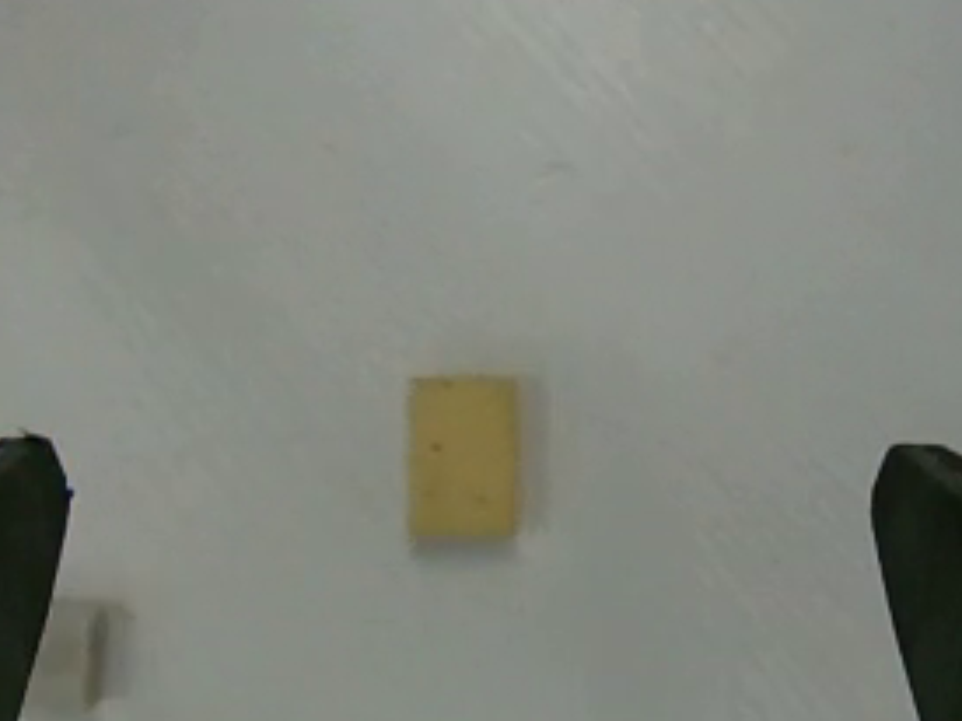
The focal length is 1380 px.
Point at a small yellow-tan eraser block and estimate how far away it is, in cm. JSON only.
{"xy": [460, 414], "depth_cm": 27.9}
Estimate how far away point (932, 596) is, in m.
0.13
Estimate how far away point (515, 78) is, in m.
0.30
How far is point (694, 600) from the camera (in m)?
0.28
